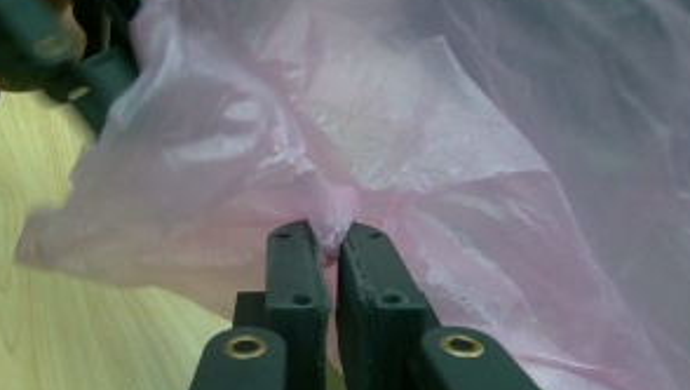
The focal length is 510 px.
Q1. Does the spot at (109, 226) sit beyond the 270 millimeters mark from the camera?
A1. Nope

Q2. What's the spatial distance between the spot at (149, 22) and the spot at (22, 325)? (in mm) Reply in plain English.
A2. The 3D distance between the spot at (149, 22) and the spot at (22, 325) comes to 268 millimeters.

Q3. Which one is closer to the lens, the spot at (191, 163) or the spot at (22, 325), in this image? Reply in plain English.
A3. For the spot at (191, 163) versus the spot at (22, 325), closer to the camera is the spot at (191, 163).

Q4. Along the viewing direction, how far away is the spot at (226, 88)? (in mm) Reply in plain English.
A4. The camera sees the spot at (226, 88) at a depth of 117 millimeters.

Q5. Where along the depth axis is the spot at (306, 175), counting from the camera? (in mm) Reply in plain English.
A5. The spot at (306, 175) sits 117 millimeters from the camera.

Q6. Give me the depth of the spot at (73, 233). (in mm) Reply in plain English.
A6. The spot at (73, 233) appears at a camera distance of 126 millimeters.

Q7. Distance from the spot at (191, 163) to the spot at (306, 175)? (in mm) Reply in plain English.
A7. The estimated distance from the spot at (191, 163) to the spot at (306, 175) is 27 millimeters.

